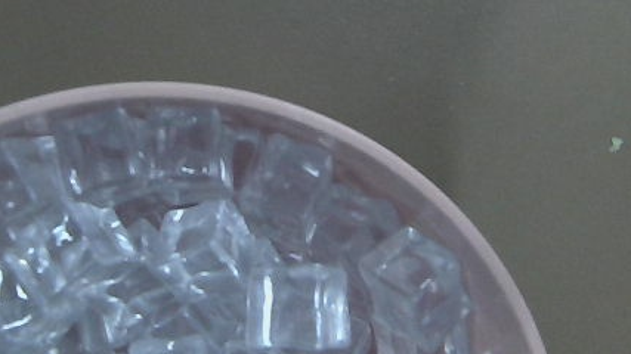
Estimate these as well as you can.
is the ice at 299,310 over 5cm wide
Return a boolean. False
